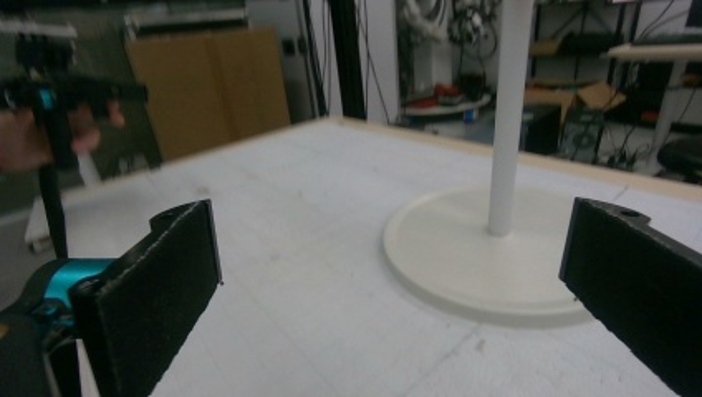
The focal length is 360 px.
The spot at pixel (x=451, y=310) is 0.000 metres above the work surface.
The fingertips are 0.137 metres off the work surface.
